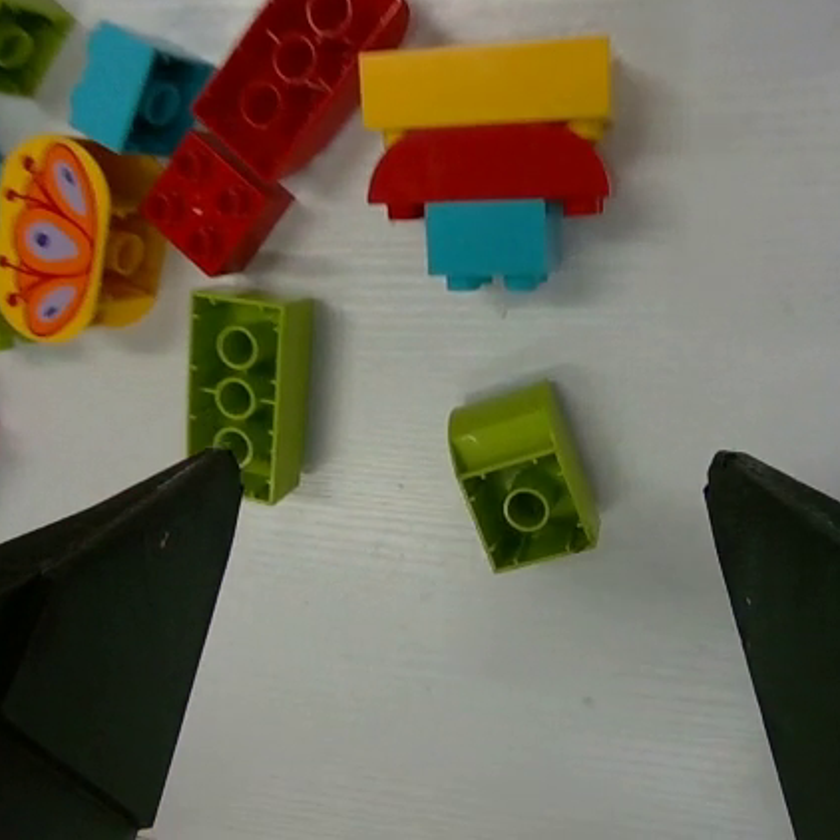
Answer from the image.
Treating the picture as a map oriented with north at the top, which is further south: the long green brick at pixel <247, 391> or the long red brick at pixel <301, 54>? the long green brick
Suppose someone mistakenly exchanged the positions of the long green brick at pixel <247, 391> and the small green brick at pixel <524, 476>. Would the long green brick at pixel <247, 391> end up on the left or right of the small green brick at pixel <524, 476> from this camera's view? right
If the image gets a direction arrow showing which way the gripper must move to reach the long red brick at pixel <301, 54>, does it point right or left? left
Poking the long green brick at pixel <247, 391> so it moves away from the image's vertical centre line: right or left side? right
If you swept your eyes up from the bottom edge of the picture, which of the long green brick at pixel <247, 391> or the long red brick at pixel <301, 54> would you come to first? the long green brick
